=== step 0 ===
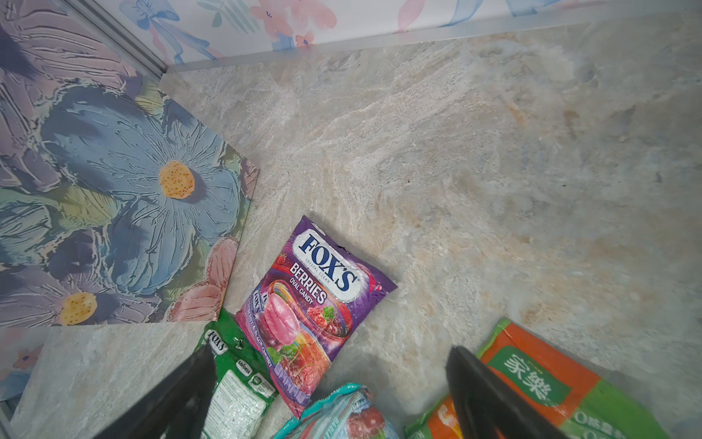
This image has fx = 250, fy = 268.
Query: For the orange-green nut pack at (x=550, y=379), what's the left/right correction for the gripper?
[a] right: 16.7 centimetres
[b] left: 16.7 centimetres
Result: [a]
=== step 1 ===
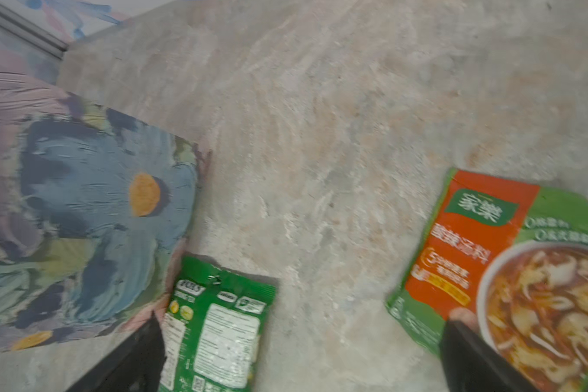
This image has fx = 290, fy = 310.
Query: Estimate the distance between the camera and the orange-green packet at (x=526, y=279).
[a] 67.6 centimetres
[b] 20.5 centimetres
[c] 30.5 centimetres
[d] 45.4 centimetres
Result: [b]
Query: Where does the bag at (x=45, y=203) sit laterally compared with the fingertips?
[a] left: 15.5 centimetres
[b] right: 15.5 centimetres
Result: [a]
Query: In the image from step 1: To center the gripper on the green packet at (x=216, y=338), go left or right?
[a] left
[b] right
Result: [a]
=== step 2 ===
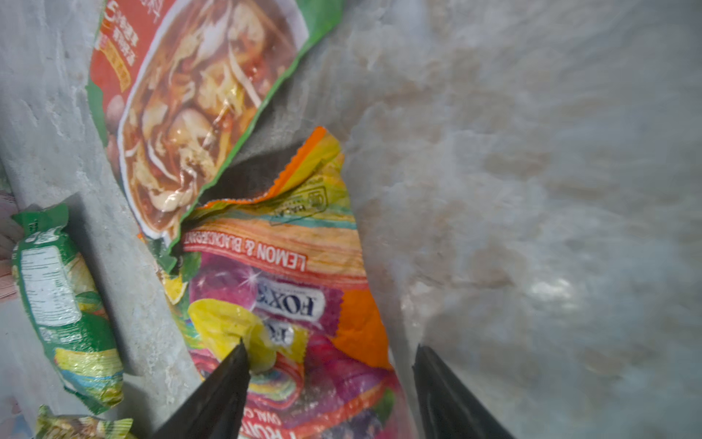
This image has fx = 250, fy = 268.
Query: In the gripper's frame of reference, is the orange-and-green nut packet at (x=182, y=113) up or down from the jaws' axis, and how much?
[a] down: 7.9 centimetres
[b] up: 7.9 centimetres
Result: [b]
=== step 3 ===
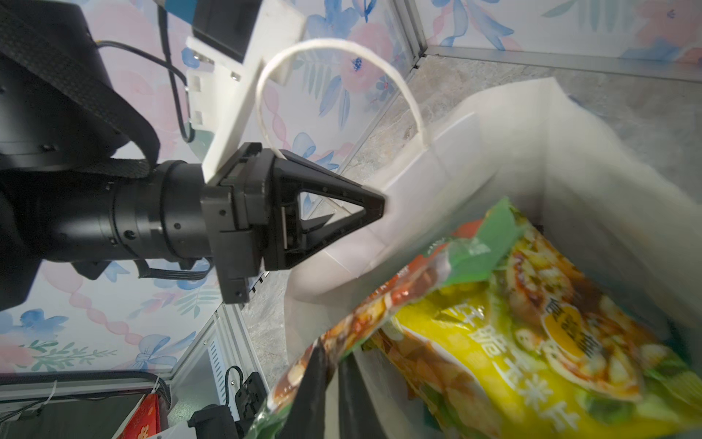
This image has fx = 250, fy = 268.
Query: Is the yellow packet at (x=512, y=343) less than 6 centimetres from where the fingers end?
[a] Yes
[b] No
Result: [b]
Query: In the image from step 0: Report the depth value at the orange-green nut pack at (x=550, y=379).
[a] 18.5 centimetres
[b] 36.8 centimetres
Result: [a]
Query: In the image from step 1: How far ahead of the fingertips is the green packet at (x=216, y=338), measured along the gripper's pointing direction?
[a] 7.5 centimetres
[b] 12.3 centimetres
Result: [b]
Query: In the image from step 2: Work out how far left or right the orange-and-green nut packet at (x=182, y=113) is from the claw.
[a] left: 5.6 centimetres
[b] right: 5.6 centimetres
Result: [a]
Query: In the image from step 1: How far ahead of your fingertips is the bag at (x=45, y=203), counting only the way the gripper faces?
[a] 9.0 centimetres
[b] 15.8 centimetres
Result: [a]
